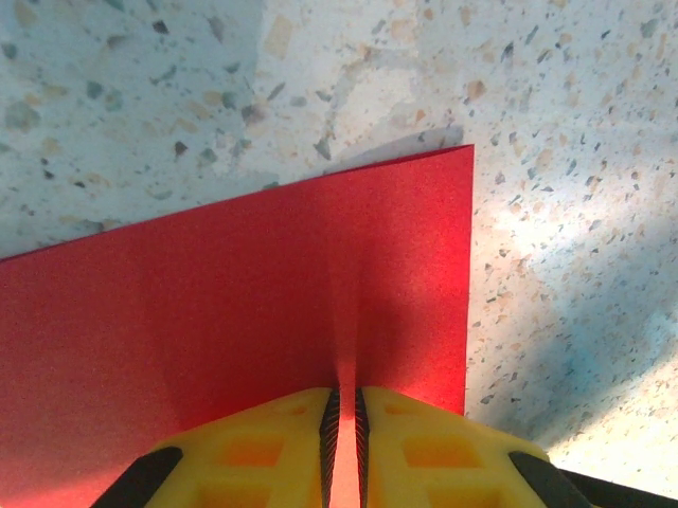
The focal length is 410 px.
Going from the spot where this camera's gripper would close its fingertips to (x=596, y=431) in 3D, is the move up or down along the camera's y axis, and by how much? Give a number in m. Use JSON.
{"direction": "down", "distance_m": 0.032}

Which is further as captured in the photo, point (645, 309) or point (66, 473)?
point (645, 309)

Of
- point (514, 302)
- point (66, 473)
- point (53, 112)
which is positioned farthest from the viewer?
point (514, 302)

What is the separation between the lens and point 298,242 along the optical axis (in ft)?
0.234

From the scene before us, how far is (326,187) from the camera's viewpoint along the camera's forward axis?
0.070 meters

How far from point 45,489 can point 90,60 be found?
73 millimetres

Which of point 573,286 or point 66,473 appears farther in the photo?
point 573,286

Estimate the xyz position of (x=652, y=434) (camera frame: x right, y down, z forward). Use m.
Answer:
(0.132, 0.076, 0.171)

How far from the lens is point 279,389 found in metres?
0.082

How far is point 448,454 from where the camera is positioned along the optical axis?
66 mm

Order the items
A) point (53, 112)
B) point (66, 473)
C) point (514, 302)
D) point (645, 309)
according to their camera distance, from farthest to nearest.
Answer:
point (645, 309)
point (514, 302)
point (66, 473)
point (53, 112)

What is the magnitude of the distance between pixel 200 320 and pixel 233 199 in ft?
0.071

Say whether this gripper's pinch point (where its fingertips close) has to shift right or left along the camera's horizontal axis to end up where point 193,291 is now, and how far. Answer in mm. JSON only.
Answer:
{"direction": "left", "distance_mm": 25}

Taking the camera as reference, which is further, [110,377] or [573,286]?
[573,286]

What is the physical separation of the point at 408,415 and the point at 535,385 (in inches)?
2.69

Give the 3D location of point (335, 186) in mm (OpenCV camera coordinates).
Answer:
(-1, -11, 70)

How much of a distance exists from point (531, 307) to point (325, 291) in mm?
60

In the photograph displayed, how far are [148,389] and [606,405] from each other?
0.151m

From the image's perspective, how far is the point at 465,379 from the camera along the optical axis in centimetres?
10.4

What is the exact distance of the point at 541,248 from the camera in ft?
0.322

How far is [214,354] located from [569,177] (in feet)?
0.276

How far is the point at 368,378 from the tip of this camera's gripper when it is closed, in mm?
9

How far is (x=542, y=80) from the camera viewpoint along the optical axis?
79mm

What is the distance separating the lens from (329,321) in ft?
0.263

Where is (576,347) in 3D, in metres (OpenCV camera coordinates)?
(0.071, 0.028, 0.122)

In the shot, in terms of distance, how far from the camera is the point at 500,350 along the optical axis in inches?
4.27

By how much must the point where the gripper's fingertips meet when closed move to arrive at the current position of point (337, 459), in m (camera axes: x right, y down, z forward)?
(-0.002, 0.015, 0.005)
